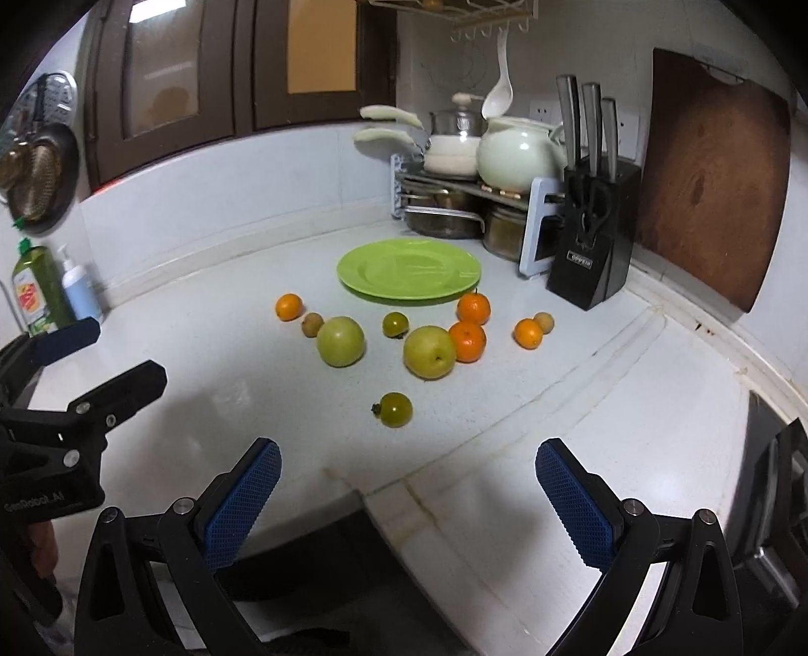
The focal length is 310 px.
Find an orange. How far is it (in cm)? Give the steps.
Position in the image: (467, 341)
Edge pixels: (463, 320), (475, 361)
Apparent size = √((475 − 463)² + (361 − 320)²) = 43 px
Actual size ≈ 4.3 cm
Depth = focal length × actual size / apparent size = 310 × 4.3 / 43 = 31.0 cm
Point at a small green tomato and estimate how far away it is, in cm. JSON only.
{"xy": [395, 323], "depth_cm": 34.3}
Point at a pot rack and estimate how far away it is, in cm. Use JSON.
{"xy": [540, 239], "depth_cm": 45.3}
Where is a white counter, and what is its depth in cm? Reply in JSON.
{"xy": [212, 384], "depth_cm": 28.7}
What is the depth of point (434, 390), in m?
0.29
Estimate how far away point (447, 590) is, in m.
0.15
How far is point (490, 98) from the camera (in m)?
0.46
